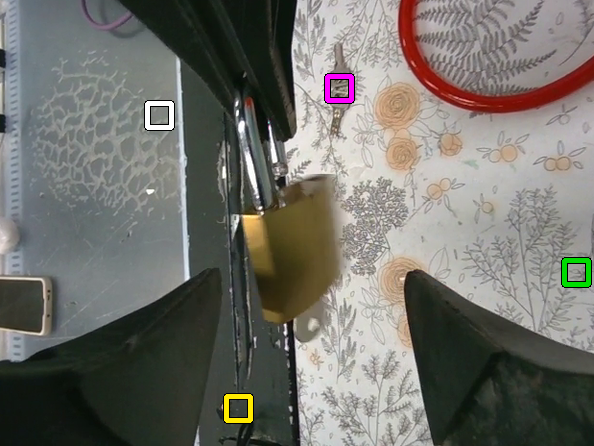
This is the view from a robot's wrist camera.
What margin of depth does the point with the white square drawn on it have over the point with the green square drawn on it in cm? approximately 21.5 centimetres
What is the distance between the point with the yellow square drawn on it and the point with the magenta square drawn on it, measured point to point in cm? approximately 32.6 centimetres
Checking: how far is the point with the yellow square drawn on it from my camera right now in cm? approximately 41.6 centimetres
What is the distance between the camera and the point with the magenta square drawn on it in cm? approximately 37.5 centimetres
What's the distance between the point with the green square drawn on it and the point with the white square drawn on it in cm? approximately 44.3 centimetres
